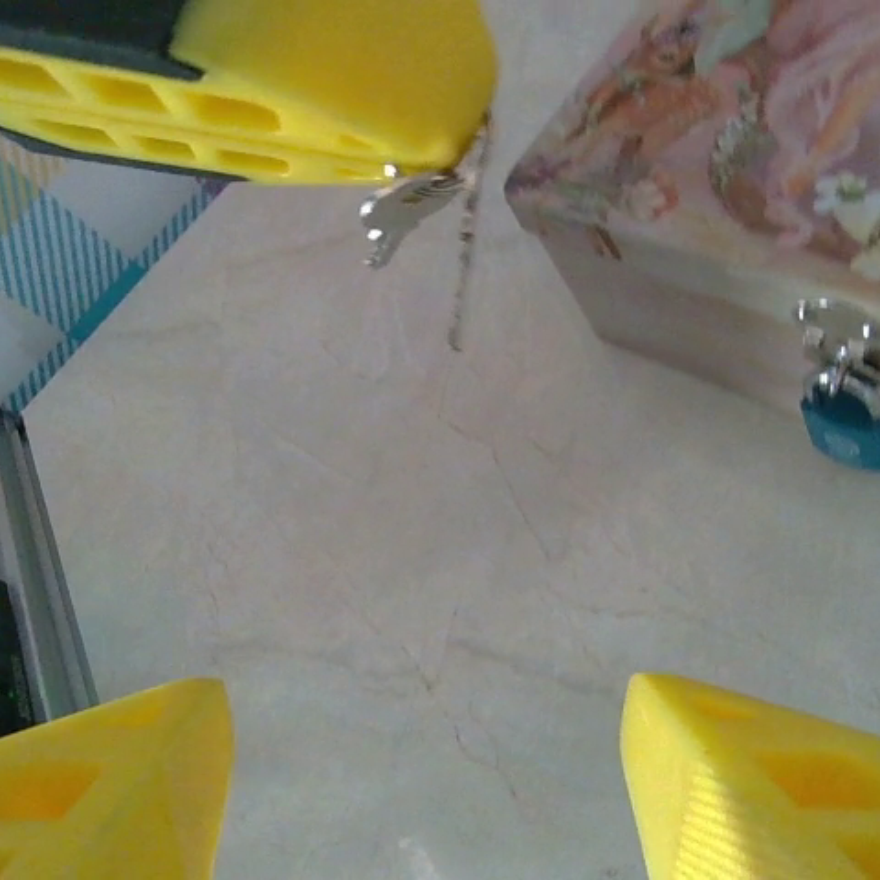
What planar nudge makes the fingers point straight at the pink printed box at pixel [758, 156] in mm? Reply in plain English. Needs 94 mm right and 56 mm up to point at the pink printed box.
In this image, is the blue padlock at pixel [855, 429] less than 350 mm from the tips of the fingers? Yes
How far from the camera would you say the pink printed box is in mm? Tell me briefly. 200 mm or so.
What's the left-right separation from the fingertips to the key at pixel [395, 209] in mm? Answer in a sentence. I'd say 4 mm left.
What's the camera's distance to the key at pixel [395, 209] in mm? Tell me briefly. Somewhere near 100 mm.
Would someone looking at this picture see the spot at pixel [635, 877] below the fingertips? Yes.
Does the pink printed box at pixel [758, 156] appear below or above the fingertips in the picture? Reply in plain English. The pink printed box at pixel [758, 156] appears above the fingertips in the picture.
